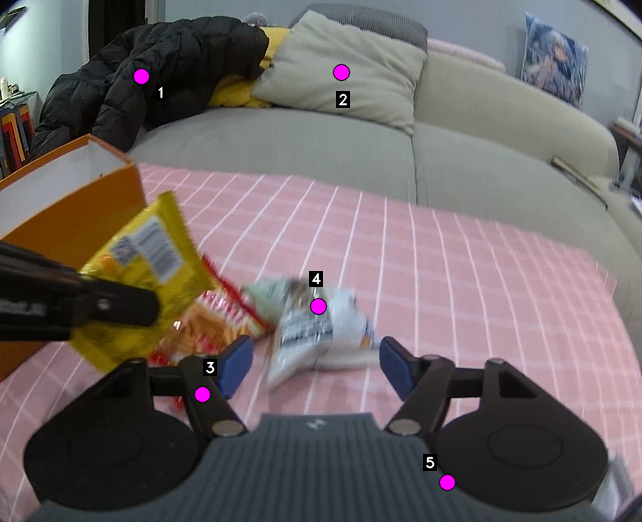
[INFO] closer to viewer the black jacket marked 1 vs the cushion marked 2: black jacket
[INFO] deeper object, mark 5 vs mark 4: mark 4
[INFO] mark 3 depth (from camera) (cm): 6.9
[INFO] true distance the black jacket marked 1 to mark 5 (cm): 78.2
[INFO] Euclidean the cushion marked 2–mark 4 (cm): 75.3
